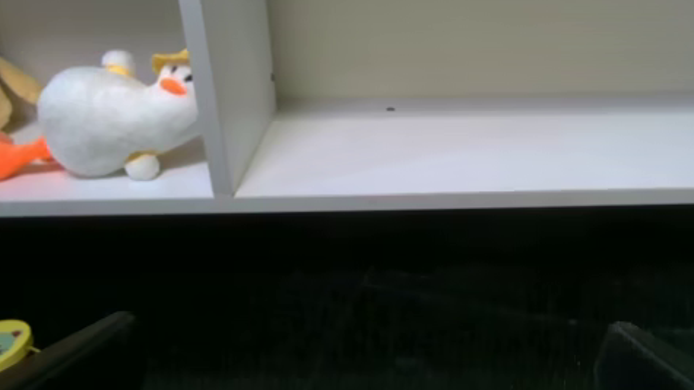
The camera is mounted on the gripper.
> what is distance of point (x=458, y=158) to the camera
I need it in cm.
The depth is 35.1cm.
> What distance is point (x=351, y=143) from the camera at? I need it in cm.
Somewhere near 38.3cm.
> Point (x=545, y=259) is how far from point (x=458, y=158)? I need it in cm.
That's roughly 12.0cm.
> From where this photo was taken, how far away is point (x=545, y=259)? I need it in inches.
Estimated at 15.3in.
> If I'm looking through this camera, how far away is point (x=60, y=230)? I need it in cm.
It's roughly 47.1cm from the lens.
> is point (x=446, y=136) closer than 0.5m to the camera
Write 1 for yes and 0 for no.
1
